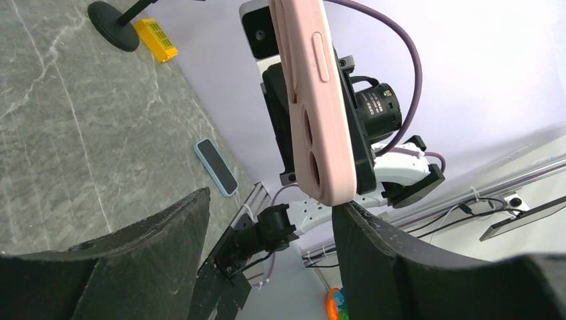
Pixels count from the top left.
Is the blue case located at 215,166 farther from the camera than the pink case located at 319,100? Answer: Yes.
